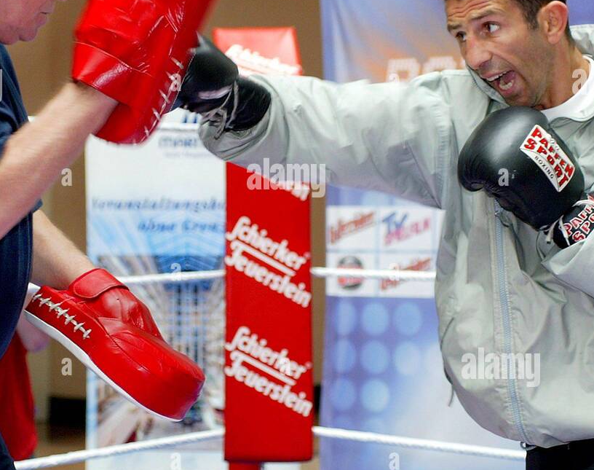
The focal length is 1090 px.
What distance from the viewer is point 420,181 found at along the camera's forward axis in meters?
1.72

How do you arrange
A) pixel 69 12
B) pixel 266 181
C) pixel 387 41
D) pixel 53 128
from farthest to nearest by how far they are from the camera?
pixel 69 12 > pixel 387 41 > pixel 266 181 > pixel 53 128

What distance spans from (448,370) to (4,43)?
2.60ft

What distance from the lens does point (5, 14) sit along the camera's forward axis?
4.29 feet

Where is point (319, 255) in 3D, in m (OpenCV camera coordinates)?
(0.13, 0.12, 6.45)

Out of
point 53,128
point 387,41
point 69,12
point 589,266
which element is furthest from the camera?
point 69,12

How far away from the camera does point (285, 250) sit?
7.57ft

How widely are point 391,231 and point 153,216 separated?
2.63 ft

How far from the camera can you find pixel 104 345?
4.71 feet

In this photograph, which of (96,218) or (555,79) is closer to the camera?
(555,79)

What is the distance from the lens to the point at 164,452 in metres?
3.84

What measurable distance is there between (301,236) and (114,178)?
144 cm

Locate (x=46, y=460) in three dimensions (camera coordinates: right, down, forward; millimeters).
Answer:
(-465, 419, 2030)

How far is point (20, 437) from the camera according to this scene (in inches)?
79.9

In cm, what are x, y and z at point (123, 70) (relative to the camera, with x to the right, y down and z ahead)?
(-20, -19, 128)

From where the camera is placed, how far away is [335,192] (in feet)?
11.1

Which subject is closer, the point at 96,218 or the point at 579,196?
the point at 579,196

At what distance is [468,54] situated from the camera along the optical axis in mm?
1619

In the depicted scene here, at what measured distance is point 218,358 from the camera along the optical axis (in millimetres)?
3697

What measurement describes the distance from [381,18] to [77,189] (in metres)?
2.67

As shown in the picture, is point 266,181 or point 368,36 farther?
point 368,36

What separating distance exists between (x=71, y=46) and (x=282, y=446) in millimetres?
3688

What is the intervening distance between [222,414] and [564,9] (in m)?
2.43
